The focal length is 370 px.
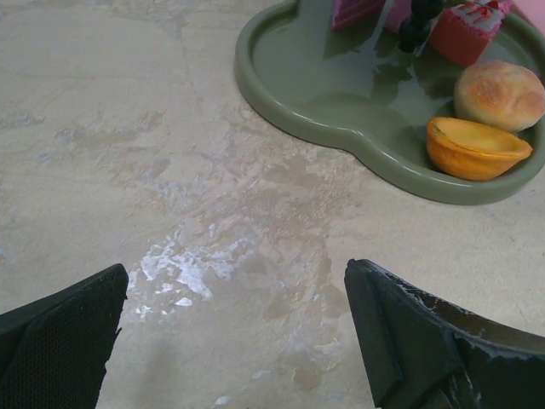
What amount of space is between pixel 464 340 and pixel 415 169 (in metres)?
0.185

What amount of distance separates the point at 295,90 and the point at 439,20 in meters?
0.150

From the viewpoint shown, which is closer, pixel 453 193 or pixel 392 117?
pixel 453 193

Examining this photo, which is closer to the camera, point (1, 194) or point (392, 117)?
point (1, 194)

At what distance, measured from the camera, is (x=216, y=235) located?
0.218 meters

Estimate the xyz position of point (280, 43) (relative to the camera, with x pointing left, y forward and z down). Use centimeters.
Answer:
(-0.7, 31.5, -13.9)

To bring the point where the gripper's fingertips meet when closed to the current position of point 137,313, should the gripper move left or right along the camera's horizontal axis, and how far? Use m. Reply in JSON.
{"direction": "left", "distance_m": 0.059}

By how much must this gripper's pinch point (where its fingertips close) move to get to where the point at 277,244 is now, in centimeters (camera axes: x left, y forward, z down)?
(-1.5, 7.2, -0.3)

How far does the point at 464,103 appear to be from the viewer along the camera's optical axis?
0.269 m

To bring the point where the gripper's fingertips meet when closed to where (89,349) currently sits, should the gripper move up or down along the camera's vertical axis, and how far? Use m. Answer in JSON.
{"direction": "down", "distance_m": 0.018}

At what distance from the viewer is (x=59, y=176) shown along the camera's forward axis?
0.227m

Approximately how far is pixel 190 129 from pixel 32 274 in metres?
0.134

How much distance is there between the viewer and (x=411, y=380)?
92 millimetres

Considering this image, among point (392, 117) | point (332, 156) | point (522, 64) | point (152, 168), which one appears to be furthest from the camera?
point (522, 64)

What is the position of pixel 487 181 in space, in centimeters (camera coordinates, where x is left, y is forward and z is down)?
(-14.0, 24.2, -1.5)

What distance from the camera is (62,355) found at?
0.094 metres

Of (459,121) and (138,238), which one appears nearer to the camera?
(138,238)

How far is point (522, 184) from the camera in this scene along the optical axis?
9.89 inches

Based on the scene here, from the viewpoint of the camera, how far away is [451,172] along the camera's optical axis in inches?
9.32

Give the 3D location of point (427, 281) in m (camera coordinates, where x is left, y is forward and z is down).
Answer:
(-0.091, 0.218, 0.046)

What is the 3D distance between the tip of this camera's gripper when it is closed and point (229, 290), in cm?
5.9

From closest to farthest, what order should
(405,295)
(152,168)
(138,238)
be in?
(405,295)
(138,238)
(152,168)

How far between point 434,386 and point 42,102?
0.957ft

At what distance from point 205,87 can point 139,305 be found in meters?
0.173

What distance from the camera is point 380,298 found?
0.114 metres

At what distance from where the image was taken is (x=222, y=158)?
24.9 cm

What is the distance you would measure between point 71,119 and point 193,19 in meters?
0.149
